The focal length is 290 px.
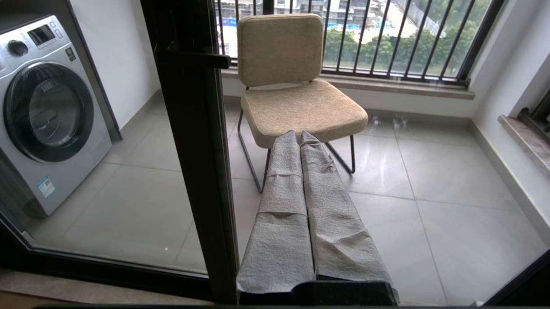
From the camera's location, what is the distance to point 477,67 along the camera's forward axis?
6.289 feet

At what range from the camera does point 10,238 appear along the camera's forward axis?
44.71 inches

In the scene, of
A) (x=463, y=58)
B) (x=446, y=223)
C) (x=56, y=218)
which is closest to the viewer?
(x=56, y=218)

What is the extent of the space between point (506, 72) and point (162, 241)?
2210 mm

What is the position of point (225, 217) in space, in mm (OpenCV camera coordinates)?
(-124, 161, 725)

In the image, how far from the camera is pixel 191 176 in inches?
24.75

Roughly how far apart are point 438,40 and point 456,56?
7.47 inches

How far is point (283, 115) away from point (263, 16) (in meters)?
0.54

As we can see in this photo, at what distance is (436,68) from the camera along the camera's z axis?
2.02 metres

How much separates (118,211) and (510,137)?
209.6cm

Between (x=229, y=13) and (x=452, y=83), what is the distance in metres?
1.64

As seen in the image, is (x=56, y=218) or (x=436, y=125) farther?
(x=436, y=125)

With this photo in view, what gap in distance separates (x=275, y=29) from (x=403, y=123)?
113.9 centimetres

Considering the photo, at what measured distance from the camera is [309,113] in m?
1.51

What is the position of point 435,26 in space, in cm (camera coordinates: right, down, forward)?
(103.7, -82.7, 186.0)

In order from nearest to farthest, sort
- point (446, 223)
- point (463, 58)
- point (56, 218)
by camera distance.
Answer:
point (56, 218)
point (446, 223)
point (463, 58)

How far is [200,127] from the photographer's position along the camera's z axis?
1.751 ft

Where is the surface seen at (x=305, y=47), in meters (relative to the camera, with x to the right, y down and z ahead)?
(0.179, -0.622, 1.687)

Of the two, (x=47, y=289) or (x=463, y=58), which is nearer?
(x=47, y=289)

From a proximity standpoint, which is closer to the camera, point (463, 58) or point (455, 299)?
point (455, 299)

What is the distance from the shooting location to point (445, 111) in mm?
2071

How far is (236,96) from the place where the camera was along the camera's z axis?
223.5 centimetres

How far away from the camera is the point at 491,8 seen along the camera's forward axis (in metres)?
1.77
